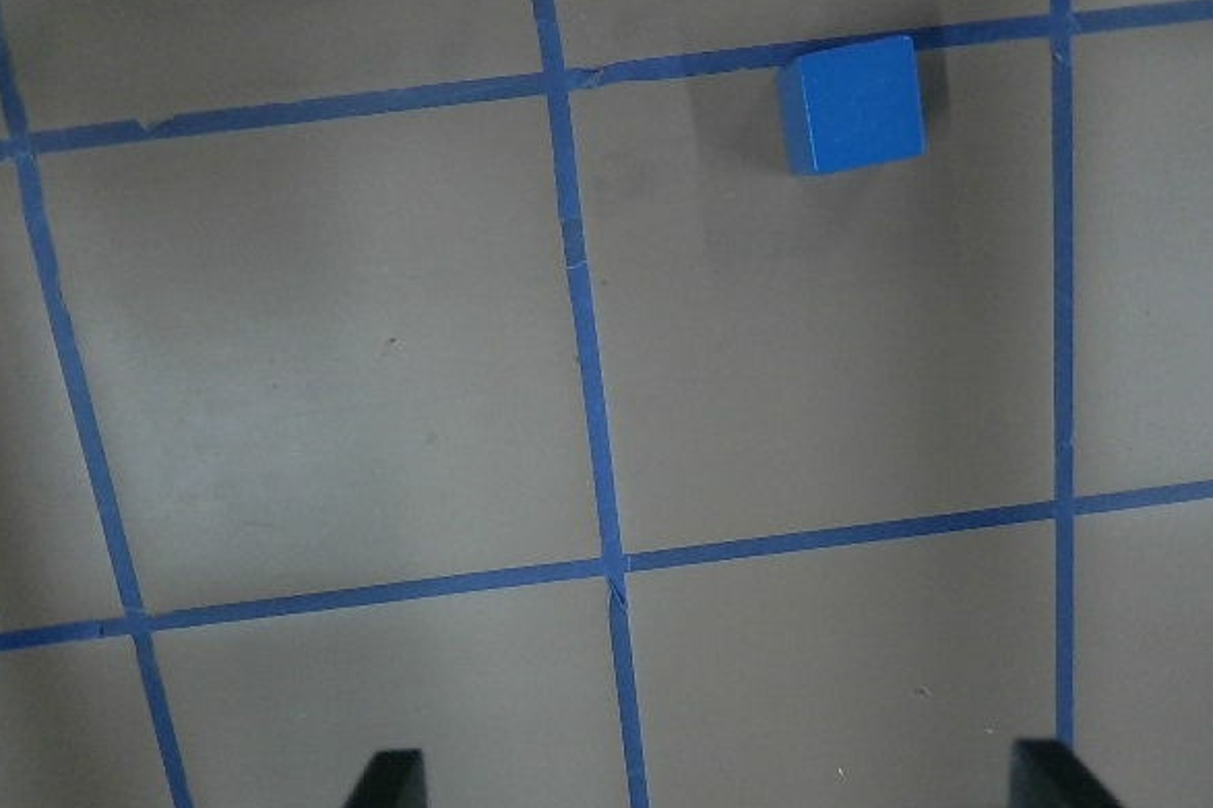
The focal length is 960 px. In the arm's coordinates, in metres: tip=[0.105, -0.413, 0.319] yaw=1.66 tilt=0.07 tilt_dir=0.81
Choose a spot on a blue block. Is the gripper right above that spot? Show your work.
Blue block: at (850, 100)
Spot straight below the gripper: (635, 428)
Error right in the picture ~ 0.091 m
Error up in the picture ~ 0.147 m
Picture right, in the arm's axes = (cos(yaw), sin(yaw)) = (cos(1.66), sin(1.66)) = (-0.089, 0.996)
Picture up, in the arm's axes = (-sin(yaw), cos(yaw)) = (-0.996, -0.089)
Move = error right * picture right + error up * picture up = 0.091 * (-0.089, 0.996) + 0.147 * (-0.996, -0.089) = (-0.155, 0.078) m
Goal = tip + move = (0.105, -0.413) + (-0.155, 0.078) = (-0.050, -0.335) m
Length of the move = sqrt((-0.155)**2 + 0.078**2) = 0.174 m
Lined up (within 0.02 m)? 0.174 >= 0.02, so no
